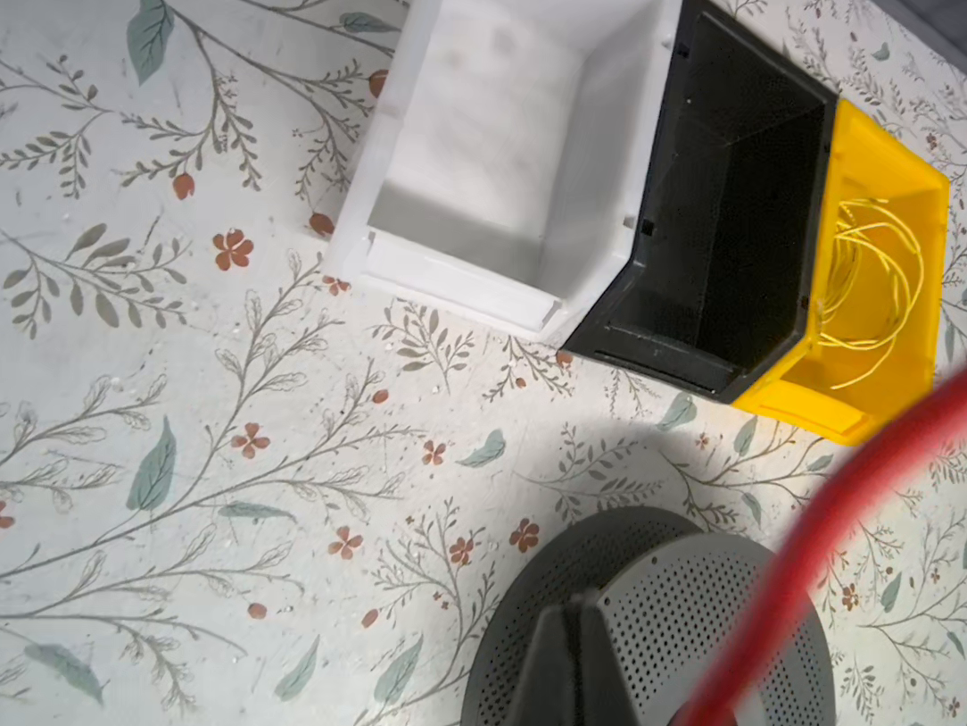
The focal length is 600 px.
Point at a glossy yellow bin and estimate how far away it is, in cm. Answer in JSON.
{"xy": [873, 166], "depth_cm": 39.7}
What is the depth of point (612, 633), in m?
0.273
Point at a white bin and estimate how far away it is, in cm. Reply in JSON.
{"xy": [505, 151], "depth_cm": 33.3}
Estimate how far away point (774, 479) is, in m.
0.420
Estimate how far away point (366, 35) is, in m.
0.302
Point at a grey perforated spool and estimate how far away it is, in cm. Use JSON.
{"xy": [576, 563], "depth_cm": 33.1}
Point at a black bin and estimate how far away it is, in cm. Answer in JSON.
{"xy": [695, 318], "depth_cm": 38.9}
